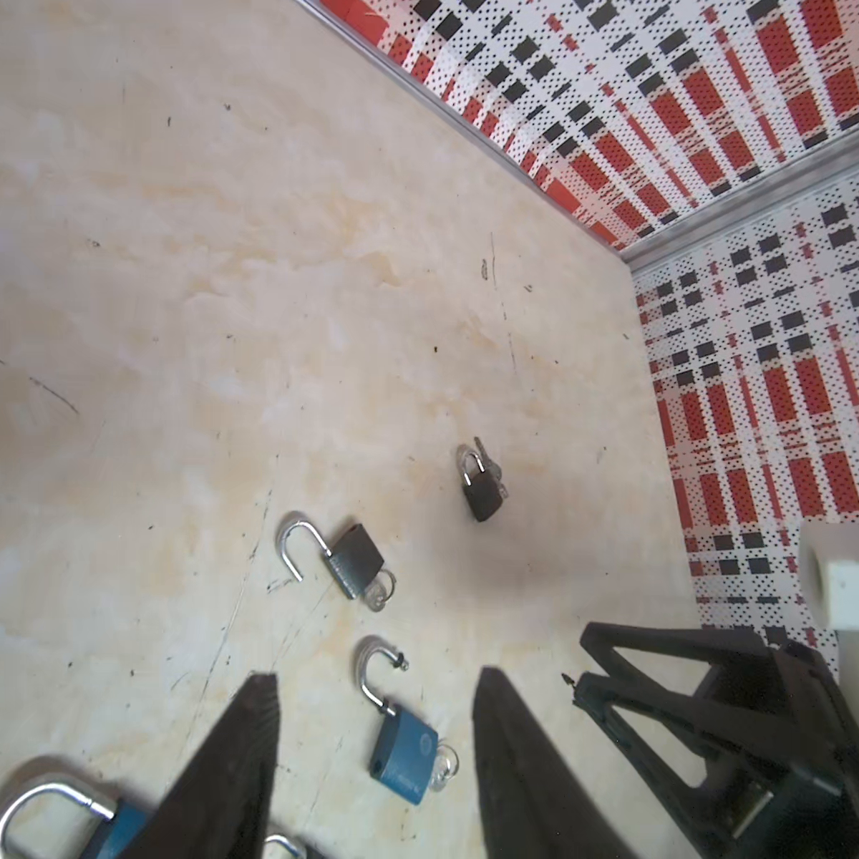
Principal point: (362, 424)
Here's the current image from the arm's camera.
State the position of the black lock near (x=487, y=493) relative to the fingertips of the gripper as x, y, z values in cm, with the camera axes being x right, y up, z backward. (8.9, 0.0, -28.9)
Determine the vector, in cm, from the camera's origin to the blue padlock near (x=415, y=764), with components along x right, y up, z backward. (2.3, -18.2, -27.8)
